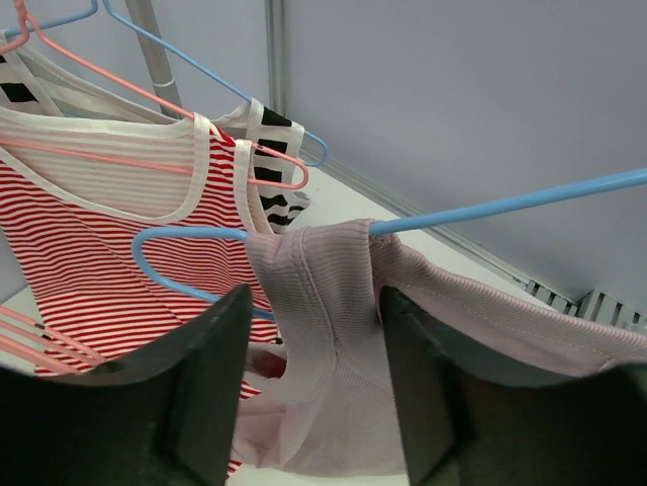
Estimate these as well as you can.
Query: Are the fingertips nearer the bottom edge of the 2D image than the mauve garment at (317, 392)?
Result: no
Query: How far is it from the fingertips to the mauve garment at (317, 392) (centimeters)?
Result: about 6.3 cm
